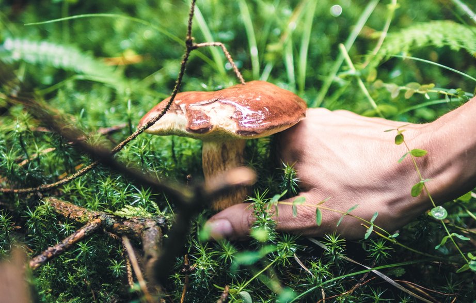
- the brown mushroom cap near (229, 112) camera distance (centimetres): 23
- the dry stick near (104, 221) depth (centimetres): 23
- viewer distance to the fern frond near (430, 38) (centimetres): 35
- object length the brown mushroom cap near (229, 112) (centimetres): 10
